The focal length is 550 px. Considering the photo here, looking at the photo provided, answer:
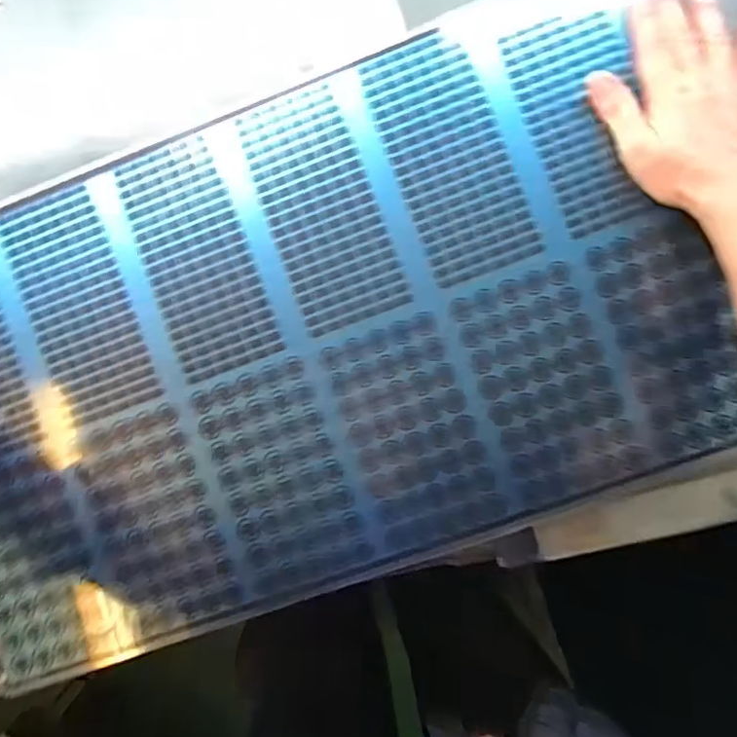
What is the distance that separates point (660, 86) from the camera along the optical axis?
373 mm

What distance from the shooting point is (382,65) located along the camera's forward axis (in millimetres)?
384

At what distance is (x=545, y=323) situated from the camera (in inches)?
15.80

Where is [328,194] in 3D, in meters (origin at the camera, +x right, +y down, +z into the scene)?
(-0.031, -0.129, 0.391)

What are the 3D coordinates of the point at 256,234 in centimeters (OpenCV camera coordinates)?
(-8.4, -10.0, 39.3)

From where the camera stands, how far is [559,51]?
385mm

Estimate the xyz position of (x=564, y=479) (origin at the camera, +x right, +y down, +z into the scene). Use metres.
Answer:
(0.133, 0.075, 0.409)

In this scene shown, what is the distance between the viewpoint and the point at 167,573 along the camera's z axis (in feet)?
1.397

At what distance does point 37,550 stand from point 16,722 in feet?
3.552

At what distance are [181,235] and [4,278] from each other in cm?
14.9

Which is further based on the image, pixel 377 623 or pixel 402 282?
pixel 377 623

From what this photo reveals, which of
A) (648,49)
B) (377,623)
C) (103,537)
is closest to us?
(648,49)

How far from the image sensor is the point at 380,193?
390mm

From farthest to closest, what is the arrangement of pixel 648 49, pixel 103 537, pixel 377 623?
pixel 377 623 → pixel 103 537 → pixel 648 49

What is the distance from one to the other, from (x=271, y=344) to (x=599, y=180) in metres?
0.260

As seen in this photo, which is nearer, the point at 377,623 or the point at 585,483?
the point at 585,483

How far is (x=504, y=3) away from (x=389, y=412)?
30.9 cm

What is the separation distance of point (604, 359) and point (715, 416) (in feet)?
0.277

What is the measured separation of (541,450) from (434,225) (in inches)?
6.93

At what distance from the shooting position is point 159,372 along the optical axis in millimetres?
405

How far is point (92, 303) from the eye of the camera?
400mm

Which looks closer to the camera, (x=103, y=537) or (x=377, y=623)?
(x=103, y=537)

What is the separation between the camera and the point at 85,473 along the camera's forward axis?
412 millimetres
